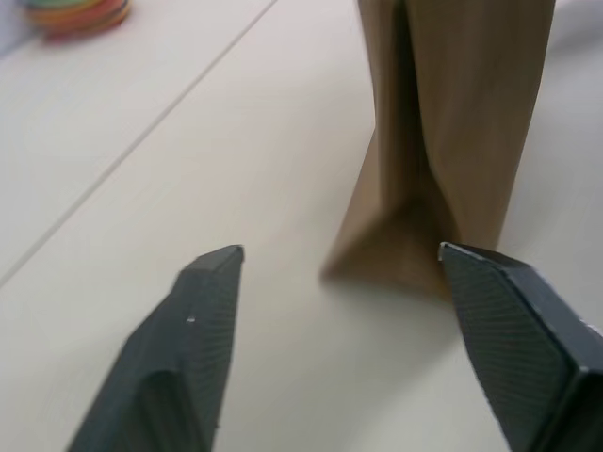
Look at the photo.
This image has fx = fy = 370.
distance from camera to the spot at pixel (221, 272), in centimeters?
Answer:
8.1 cm
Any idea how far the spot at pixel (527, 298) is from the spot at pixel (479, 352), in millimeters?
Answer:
20 mm
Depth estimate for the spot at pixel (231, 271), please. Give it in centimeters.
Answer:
9.0 cm
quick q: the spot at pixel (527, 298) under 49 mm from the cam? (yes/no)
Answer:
no
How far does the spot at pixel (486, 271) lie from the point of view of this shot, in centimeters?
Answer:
7.8 cm
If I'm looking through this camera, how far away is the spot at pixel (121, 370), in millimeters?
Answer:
60 mm
